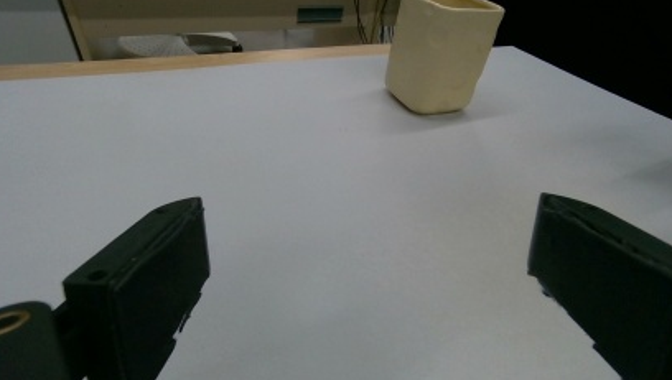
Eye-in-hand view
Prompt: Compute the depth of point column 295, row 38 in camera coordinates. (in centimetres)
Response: Depth: 203.4 cm.

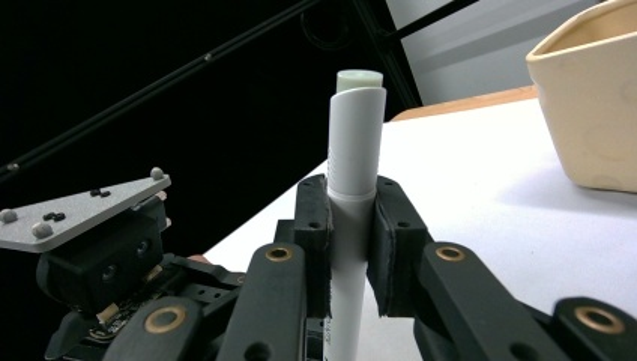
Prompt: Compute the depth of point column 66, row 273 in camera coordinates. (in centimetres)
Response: Depth: 13.6 cm.

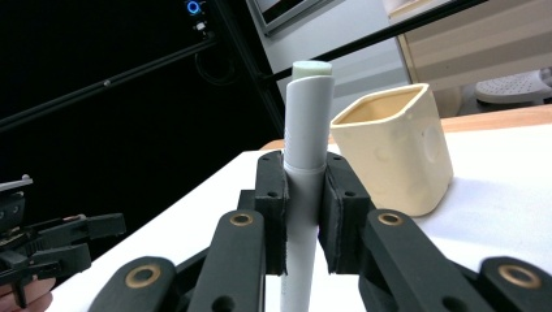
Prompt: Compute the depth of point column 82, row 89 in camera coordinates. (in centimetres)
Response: Depth: 116.8 cm.

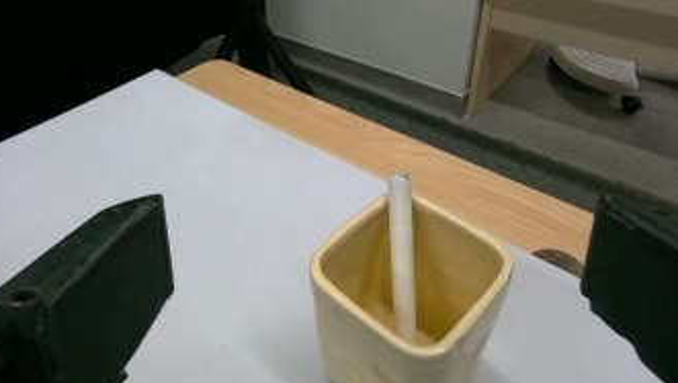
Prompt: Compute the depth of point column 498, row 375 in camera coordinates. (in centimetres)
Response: Depth: 28.6 cm.

